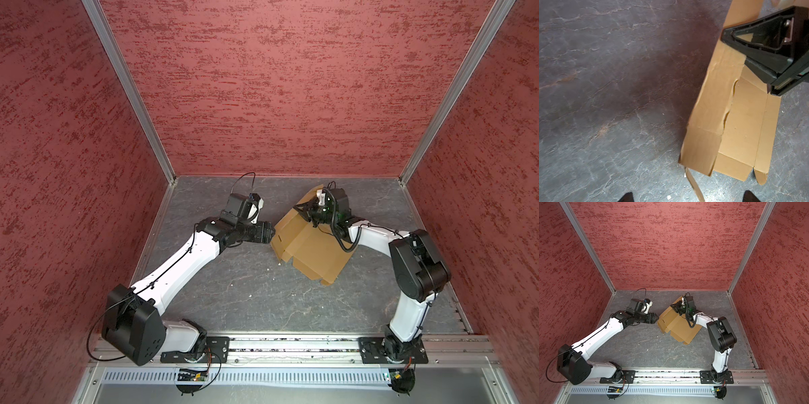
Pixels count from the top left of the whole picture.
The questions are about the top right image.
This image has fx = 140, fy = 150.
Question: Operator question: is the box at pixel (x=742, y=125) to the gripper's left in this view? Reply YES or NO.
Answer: NO

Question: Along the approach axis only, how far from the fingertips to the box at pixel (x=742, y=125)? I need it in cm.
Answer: around 22.4 cm

